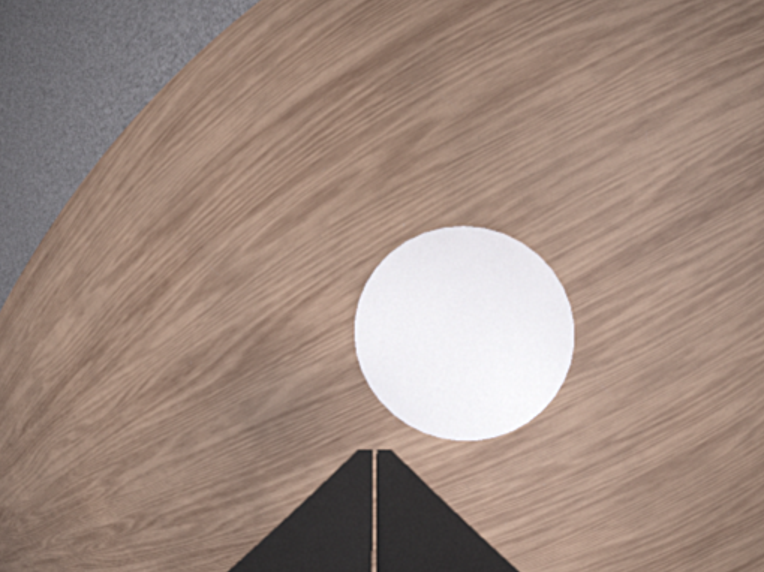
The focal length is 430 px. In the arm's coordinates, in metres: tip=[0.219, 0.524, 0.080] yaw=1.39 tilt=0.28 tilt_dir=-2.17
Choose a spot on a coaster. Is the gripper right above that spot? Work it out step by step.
Coaster: at (465, 333)
Going straight down, the gripper lands at: (434, 349)
Error right in the picture: about 0.014 m
Error up in the picture: about 0.009 m
Picture right, in the arm's axes = (cos(yaw), sin(yaw)) = (cos(1.39), sin(1.39)) = (0.180, 0.984)
Picture up, in the arm's axes = (-sin(yaw), cos(yaw)) = (-0.984, 0.180)
Move = error right * picture right + error up * picture up = 0.014 * (0.180, 0.984) + 0.009 * (-0.984, 0.180) = (-0.006, 0.015) m
New position = tip + move = (0.219, 0.524) + (-0.006, 0.015) = (0.213, 0.539) m
Length of the move = sqrt((-0.006)^2 + 0.015^2) = 0.016 m
Lined up (within 0.02 m)? 0.016 < 0.02, so yes
